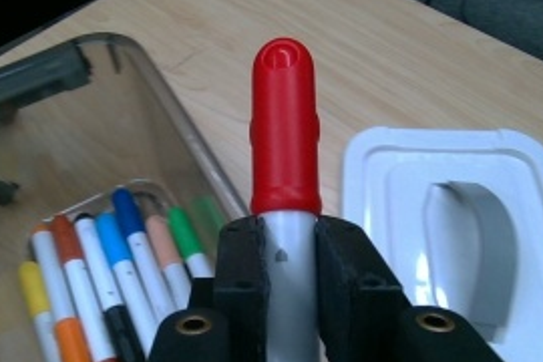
width across the red cap at <286, 125>:
2 cm.
3D dist the red cap at <286, 125> to the lid at <477, 272>:
22 cm.
farther from lens, the lid at <477, 272> or the red cap at <286, 125>:
The lid.
